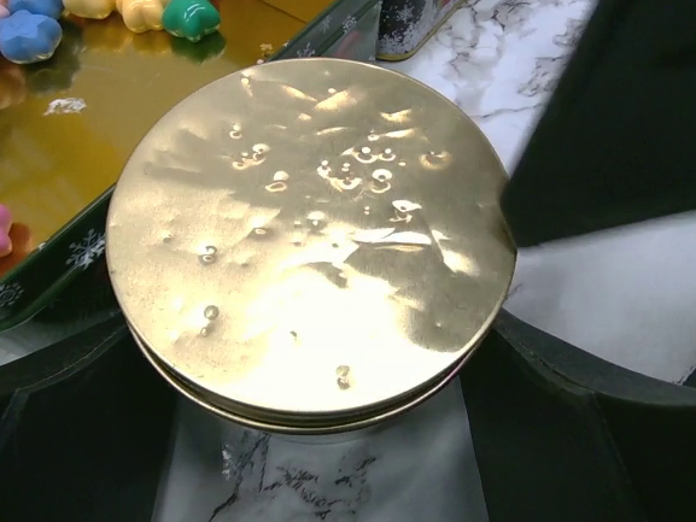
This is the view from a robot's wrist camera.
**Question:** What is the current distance between the fingertips and the round gold-rimmed lid at pixel (311, 253) (inches)?
**Answer:** roughly 2.5 inches

